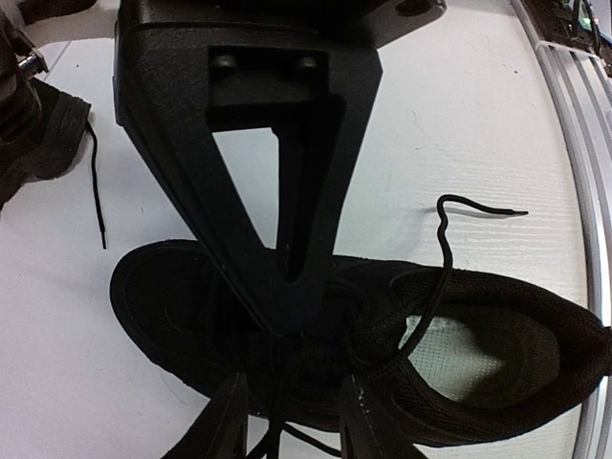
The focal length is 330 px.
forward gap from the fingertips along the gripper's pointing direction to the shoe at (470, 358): 3.6cm
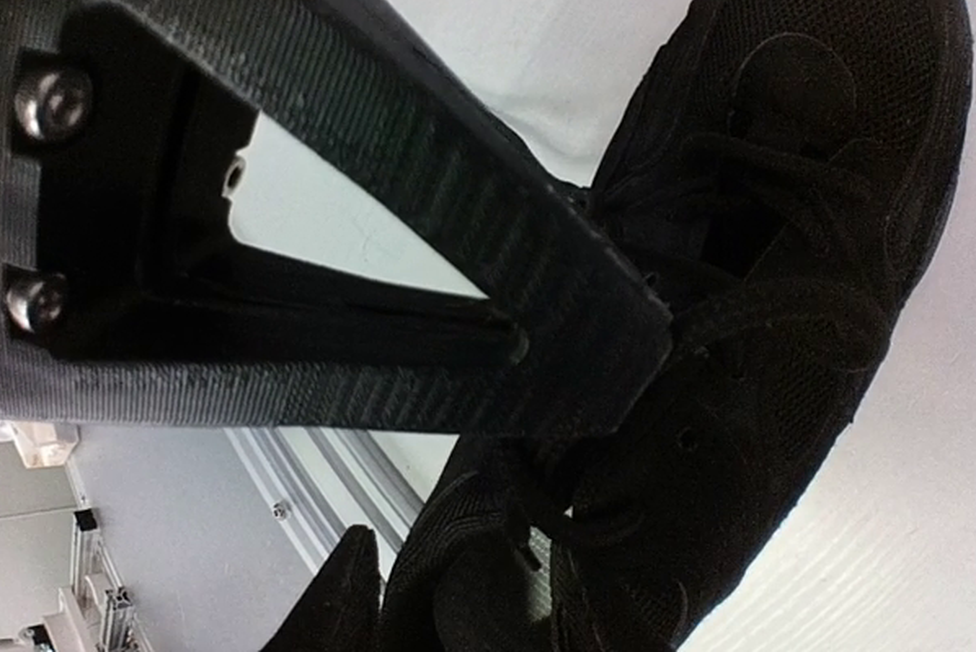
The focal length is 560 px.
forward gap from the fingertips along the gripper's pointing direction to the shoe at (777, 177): 3.6cm
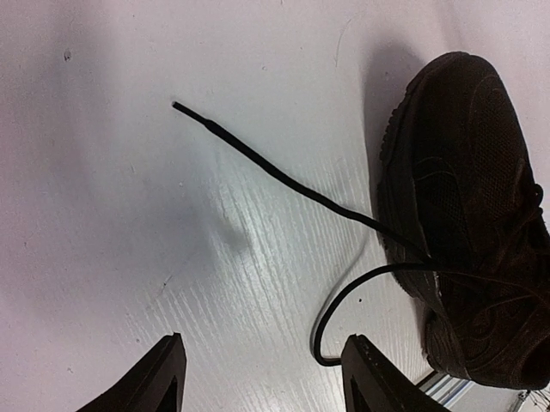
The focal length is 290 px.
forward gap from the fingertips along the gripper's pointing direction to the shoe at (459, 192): 5.2cm
